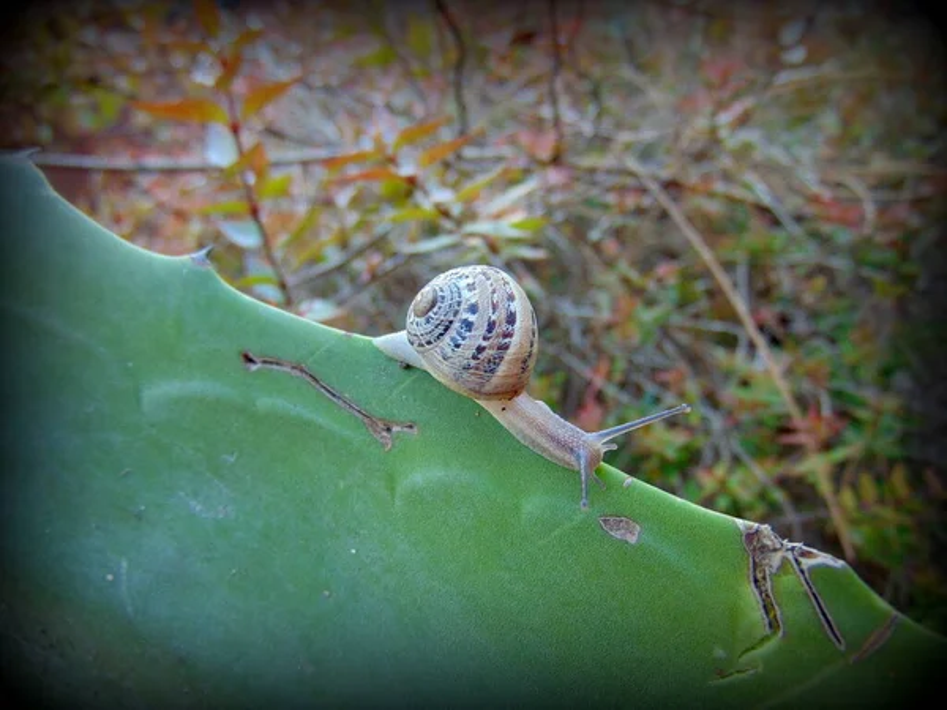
depth excess of the dried plant stem @ (755,338) over the reddish leaf @ (185,111) = 117 mm
the surface at (5,198) depth (from camera) = 298 mm
the surface at (736,38) observed depth = 799 mm
the surface at (340,603) distance from lens = 302 mm
camera range to the surface at (775,567) = 290 mm
